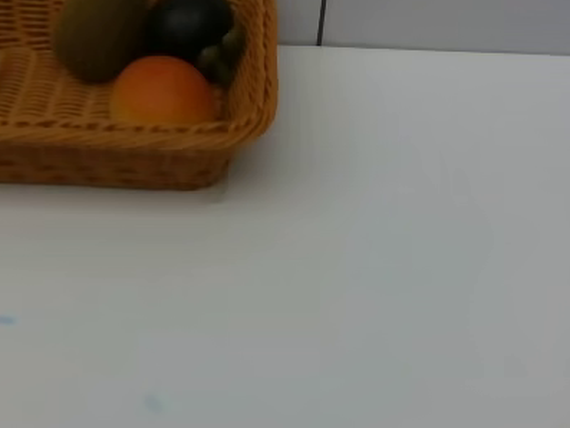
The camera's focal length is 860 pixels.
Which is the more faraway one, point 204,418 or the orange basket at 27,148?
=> The orange basket at 27,148.
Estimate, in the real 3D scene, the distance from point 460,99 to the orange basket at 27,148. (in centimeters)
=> 34.1 centimeters.
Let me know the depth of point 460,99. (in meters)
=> 0.705 meters.
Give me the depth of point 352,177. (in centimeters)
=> 62.8 centimeters.
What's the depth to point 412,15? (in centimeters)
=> 74.1 centimeters.
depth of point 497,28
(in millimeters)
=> 749 millimeters.
